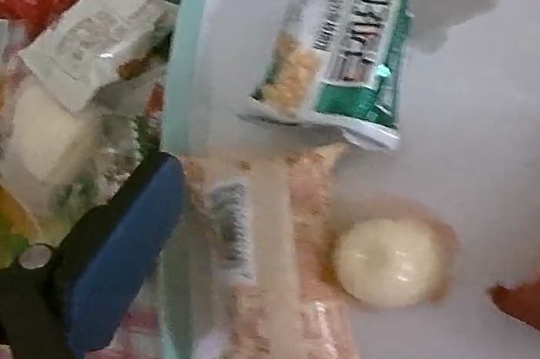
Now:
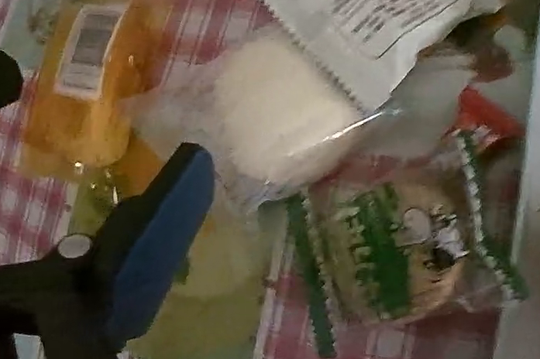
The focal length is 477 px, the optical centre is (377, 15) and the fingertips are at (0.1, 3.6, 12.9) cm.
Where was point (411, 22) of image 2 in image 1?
[103, 49]
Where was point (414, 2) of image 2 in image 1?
[107, 34]
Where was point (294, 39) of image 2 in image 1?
[40, 81]
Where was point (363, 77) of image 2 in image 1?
[73, 95]
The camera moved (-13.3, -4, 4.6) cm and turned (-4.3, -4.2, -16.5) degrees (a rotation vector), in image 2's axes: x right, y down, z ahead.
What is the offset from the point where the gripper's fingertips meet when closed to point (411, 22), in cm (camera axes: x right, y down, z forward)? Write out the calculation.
Same point in image 1: (103, 49)
Lens distortion: too large to triangulate
Estimated depth ≈ 17.4 cm
Right of the camera = (x − centre x) × depth ÷ focal length = (411 − 377) × 17.4 ÷ 477 = 1.2 cm
Down from the camera = (y − centre y) × depth ÷ focal length = (22 − 15) × 17.4 ÷ 477 = 0.3 cm
Offset = (right, down, depth) − fingertips = (1.2, 0.3, 17.4) − (0.1, 3.6, 12.9) = (1.1, -3.3, 4.5) cm
Would the fingertips close on that exact spot? no
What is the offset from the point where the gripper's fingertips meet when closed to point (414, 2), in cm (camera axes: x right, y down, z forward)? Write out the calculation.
Same point in image 1: (107, 34)
Lens distortion: too large to triangulate
Estimated depth ≈ 18.3 cm
Right of the camera = (x − centre x) × depth ÷ focal length = (414 − 377) × 18.3 ÷ 477 = 1.4 cm
Down from the camera = (y − centre y) × depth ÷ focal length = (2 − 15) × 18.3 ÷ 477 = -0.5 cm
Offset = (right, down, depth) − fingertips = (1.4, -0.5, 18.3) − (0.1, 3.6, 12.9) = (1.3, -4.1, 5.4) cm
Would the fingertips close on that exact spot? no
